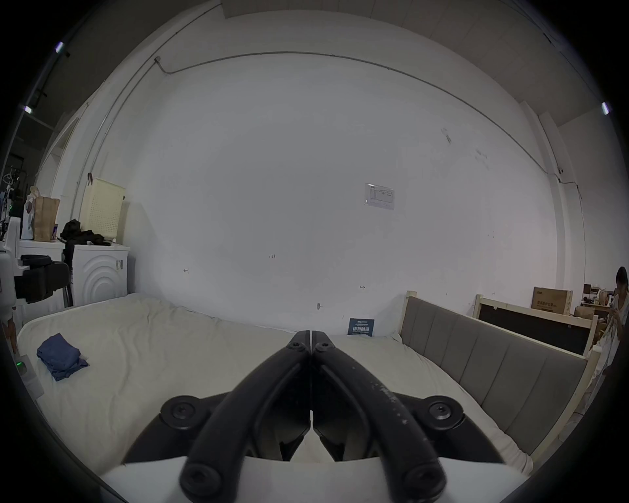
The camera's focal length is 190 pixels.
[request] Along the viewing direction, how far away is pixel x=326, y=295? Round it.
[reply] 118 centimetres
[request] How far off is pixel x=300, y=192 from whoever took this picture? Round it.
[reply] 119 centimetres
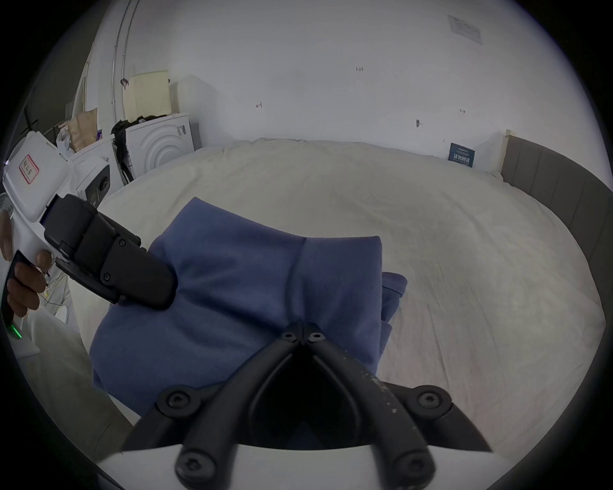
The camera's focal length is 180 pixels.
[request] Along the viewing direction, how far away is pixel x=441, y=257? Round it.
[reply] 17 centimetres
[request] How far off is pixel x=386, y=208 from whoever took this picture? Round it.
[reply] 25 centimetres
